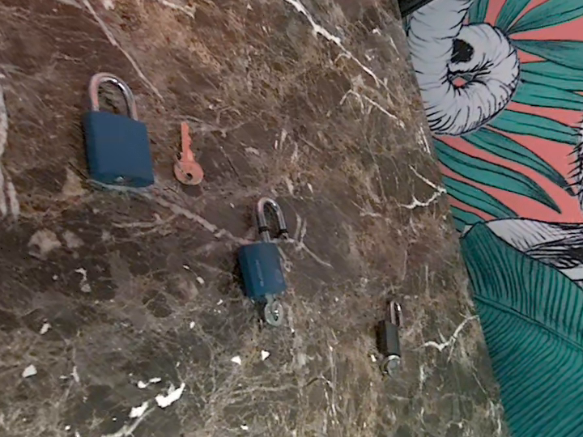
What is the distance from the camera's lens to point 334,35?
62.8 cm

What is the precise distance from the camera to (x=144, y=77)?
374 mm

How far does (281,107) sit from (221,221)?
0.479 feet

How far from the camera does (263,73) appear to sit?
19.26 inches

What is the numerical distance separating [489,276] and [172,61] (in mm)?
598

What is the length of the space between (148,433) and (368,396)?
0.756 ft

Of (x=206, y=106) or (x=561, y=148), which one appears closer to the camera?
(x=206, y=106)

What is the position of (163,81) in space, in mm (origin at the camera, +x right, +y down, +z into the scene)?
(-85, -86, 387)

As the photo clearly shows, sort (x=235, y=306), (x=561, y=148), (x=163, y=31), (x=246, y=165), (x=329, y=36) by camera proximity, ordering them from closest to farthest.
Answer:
(x=235, y=306) < (x=163, y=31) < (x=246, y=165) < (x=329, y=36) < (x=561, y=148)

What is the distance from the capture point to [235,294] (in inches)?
14.84

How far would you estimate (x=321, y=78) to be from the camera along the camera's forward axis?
571 millimetres

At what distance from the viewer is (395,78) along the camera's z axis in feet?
2.453

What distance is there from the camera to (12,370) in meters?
0.253

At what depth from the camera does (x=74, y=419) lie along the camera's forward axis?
26.7cm

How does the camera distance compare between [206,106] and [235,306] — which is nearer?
[235,306]

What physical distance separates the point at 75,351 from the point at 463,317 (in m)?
0.545

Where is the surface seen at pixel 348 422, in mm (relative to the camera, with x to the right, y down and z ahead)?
(47, 156, 434)

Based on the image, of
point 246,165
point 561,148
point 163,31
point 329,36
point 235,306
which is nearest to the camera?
point 235,306

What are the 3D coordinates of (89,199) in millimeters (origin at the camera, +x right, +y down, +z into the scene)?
(-109, -9, 312)

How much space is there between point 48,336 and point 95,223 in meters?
0.064

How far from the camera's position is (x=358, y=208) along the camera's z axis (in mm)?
554

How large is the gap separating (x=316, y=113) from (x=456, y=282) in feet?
1.047
